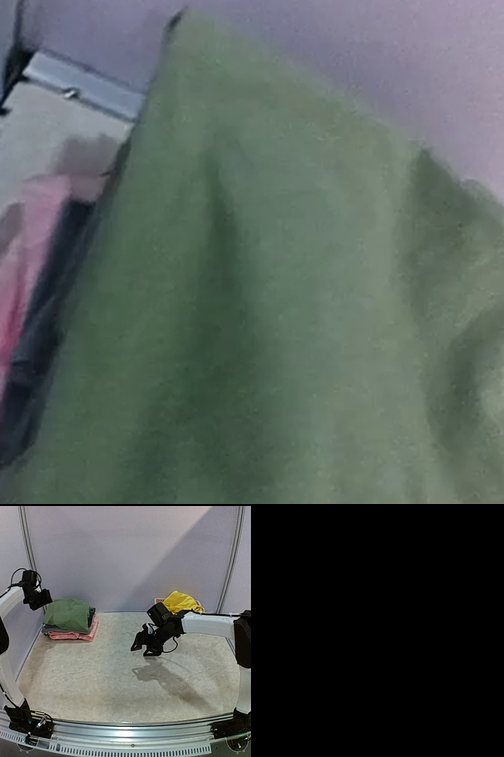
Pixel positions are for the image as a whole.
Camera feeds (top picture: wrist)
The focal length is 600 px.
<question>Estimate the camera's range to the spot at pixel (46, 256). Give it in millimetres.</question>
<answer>238 mm</answer>
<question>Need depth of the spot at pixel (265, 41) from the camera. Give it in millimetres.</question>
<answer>323 mm</answer>
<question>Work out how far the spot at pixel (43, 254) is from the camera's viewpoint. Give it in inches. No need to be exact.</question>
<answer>9 in</answer>
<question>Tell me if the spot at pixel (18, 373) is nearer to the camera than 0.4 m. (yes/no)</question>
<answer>yes</answer>
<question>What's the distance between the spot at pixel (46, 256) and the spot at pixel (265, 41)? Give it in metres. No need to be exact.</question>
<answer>0.17 m</answer>
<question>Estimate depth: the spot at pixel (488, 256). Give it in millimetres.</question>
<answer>247 mm</answer>
